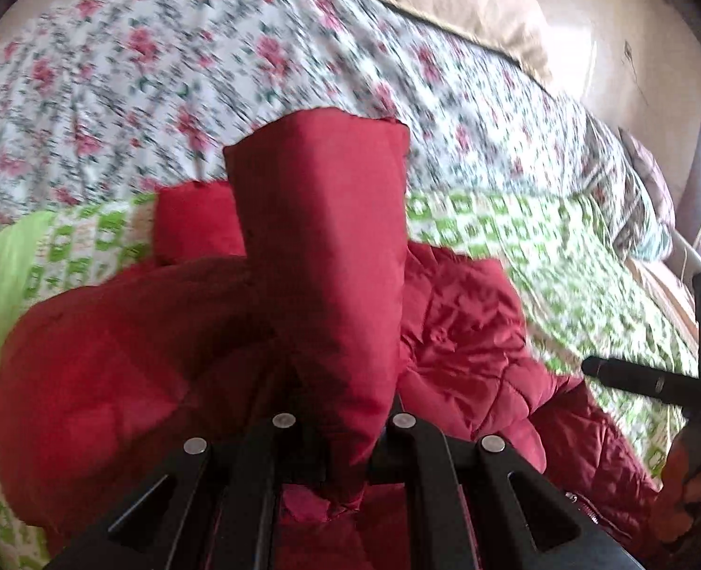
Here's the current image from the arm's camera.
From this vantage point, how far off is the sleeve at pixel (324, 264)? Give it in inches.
2.4
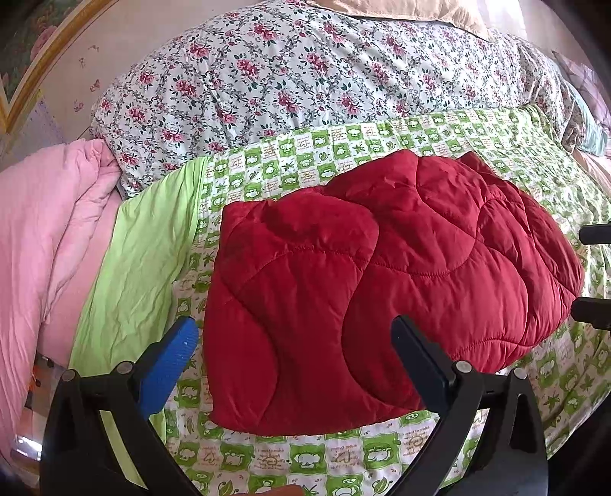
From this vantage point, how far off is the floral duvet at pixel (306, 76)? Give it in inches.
16.0
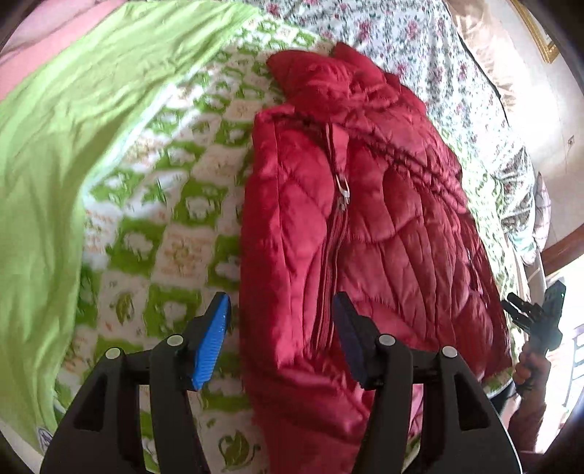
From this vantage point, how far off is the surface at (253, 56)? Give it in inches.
11.7
